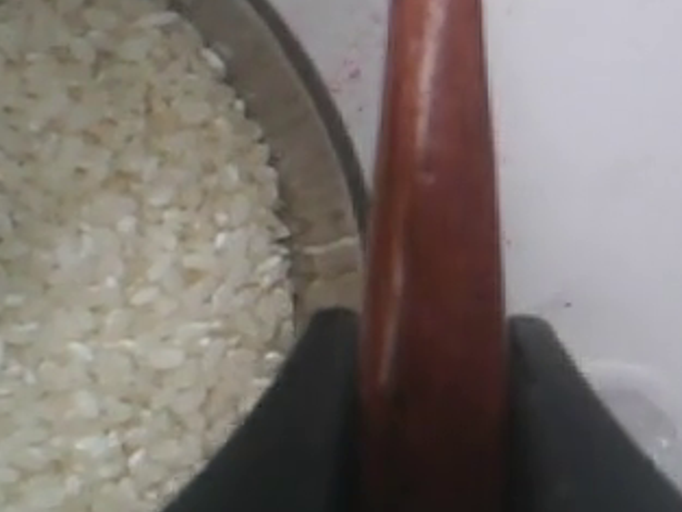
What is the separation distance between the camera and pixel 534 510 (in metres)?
0.083

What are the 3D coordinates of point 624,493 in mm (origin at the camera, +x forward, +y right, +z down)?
(82, 21, 18)

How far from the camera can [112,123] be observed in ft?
0.522

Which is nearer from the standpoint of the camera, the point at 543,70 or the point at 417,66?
the point at 417,66

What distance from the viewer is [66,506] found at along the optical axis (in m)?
0.160

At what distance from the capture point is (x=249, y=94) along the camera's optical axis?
159mm

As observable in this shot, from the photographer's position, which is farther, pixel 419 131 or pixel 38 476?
pixel 38 476

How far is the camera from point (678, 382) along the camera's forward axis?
25.4cm

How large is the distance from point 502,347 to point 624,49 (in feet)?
0.520

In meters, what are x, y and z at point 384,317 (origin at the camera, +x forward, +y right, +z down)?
(0.098, 0.004, 0.005)

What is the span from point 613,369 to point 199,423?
11.6cm

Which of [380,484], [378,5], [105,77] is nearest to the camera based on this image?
[380,484]

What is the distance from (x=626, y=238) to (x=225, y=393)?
0.118m

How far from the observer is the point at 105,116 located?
0.520ft

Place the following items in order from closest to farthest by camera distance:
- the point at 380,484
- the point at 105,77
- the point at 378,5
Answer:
the point at 380,484 < the point at 105,77 < the point at 378,5

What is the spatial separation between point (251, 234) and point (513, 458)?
81 millimetres

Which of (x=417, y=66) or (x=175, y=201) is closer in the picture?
(x=417, y=66)

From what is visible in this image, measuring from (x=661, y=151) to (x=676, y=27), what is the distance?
0.097 ft

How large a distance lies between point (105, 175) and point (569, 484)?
9.7cm

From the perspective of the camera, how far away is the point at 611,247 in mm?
244

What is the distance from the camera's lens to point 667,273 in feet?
0.821

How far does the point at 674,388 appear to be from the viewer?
25.4 centimetres

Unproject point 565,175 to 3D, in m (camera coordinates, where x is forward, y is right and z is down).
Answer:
(0.238, 0.050, -0.018)
